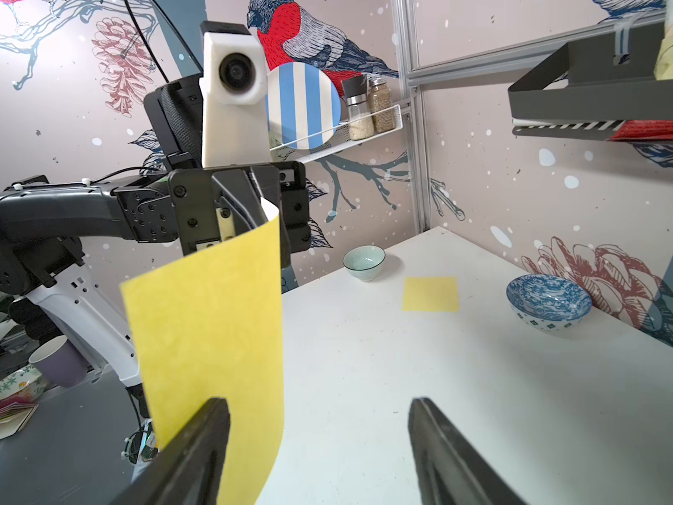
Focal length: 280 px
- measured depth of the cup at x=60, y=362 (centimetres): 65
- measured depth of the spot at pixel x=329, y=340 (centimetres): 63
- measured depth of the spot at pixel x=127, y=66 (centimetres): 56
- measured depth of the spot at pixel x=167, y=223 (centimetres): 28
- measured depth of the spot at pixel x=647, y=115 (centimetres): 29
- measured depth of the spot at pixel x=617, y=319 (centimetres): 55
- the spot at pixel x=642, y=170 depth from viewpoint (centimetres): 46
- the spot at pixel x=620, y=269 depth estimate (centimetres): 52
